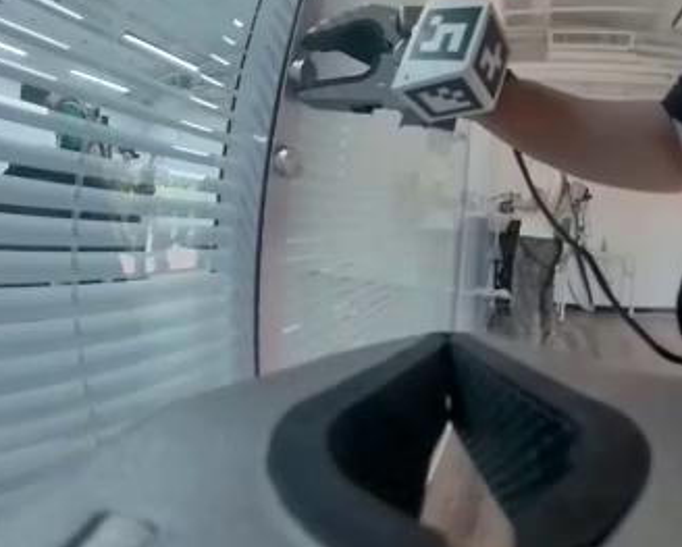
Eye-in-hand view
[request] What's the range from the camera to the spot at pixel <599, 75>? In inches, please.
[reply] 81.4in.
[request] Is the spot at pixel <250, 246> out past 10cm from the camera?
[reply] yes
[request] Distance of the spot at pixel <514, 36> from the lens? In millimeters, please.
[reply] Roughly 2392mm.
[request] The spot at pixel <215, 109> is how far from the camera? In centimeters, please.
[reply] Approximately 26.9cm.
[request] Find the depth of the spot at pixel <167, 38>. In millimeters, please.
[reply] 208mm from the camera.
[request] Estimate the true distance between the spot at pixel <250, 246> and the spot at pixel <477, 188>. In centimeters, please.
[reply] Roughly 143.2cm.
